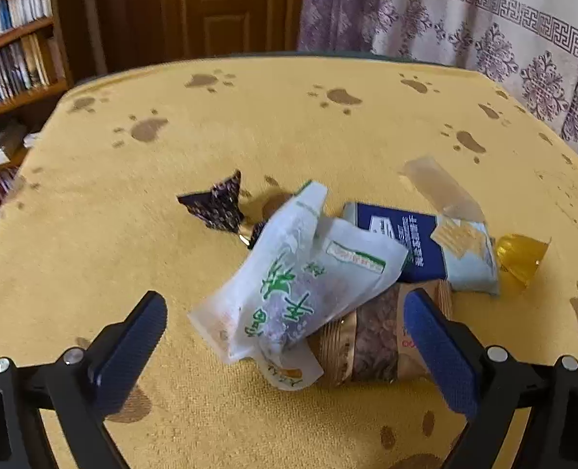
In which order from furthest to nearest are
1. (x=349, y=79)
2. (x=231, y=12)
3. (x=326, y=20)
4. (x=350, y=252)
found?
(x=231, y=12), (x=326, y=20), (x=349, y=79), (x=350, y=252)

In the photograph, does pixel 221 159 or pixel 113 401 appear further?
pixel 221 159

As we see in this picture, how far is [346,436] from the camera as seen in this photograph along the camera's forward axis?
124 millimetres

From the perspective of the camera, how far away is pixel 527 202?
0.24 m

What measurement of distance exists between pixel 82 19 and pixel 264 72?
97.1cm

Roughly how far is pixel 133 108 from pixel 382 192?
281 mm

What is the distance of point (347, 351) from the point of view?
0.14 metres

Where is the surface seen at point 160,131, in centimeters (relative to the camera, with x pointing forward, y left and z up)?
(25.9, 12.6, 9.9)

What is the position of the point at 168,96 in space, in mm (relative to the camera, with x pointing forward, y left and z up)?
(302, 142, 160)

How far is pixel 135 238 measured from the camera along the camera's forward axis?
18.5 centimetres

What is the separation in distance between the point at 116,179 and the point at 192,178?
0.227ft

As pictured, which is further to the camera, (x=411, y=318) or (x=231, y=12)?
(x=231, y=12)

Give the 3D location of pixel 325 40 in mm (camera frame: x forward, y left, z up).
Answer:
(787, -116, 602)

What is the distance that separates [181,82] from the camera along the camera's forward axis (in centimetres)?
32.6

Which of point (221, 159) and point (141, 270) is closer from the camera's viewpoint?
point (141, 270)

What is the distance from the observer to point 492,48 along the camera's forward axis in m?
0.43

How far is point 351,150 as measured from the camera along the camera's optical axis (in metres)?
0.26

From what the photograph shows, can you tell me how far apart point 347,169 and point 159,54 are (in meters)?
1.11

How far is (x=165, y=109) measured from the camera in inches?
11.20

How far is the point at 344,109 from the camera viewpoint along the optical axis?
1.000 ft

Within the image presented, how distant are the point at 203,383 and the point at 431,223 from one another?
17.5 centimetres

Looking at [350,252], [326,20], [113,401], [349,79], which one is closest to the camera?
[113,401]

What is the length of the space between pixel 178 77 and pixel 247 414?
38.1 cm
